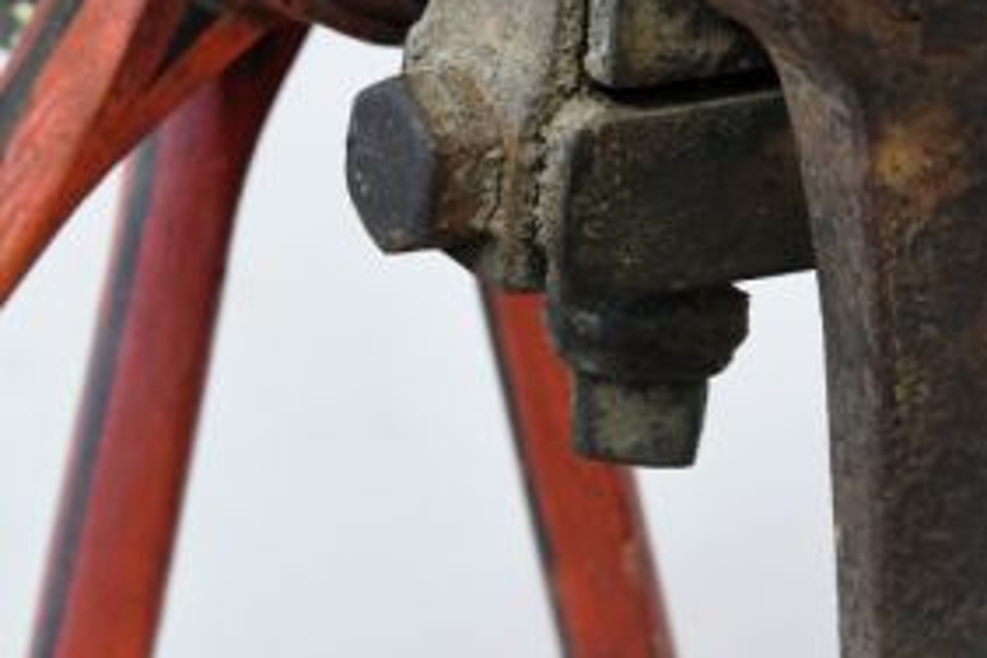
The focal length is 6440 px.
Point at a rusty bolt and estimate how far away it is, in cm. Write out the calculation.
Pixel: (649, 372)
Edge pixels: (579, 453), (719, 288)
Size in pixels = sqrt((719 - 579)^2 + (453 - 288)^2) = 216 px
True size ≈ 2.4 cm
Distance from the camera = focal length * true size / size in pixels = 6440 * 2.4 / 216 = 71.6 cm
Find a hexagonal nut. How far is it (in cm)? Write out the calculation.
Pixel: (425, 162)
Edge pixels: (425, 68), (428, 250)
Size in pixels = sqrt((428 - 425)^2 + (250 - 68)^2) = 182 px
True size ≈ 2.0 cm
Distance from the camera = focal length * true size / size in pixels = 6440 * 2.0 / 182 = 70.8 cm
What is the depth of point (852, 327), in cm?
69.1
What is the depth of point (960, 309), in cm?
69.1
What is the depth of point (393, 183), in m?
0.714
